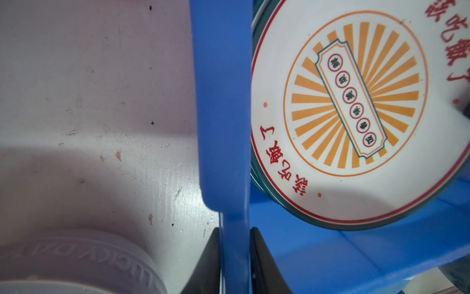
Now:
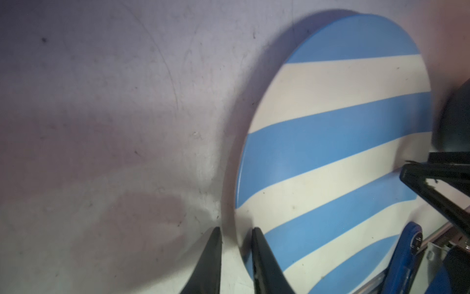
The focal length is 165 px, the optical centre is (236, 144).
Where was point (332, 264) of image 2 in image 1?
out of view
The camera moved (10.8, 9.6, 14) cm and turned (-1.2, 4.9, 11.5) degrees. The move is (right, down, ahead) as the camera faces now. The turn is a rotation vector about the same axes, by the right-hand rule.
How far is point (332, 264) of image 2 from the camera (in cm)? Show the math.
Match in image 1: out of view, so can't triangulate
Depth ≈ 13.6 cm
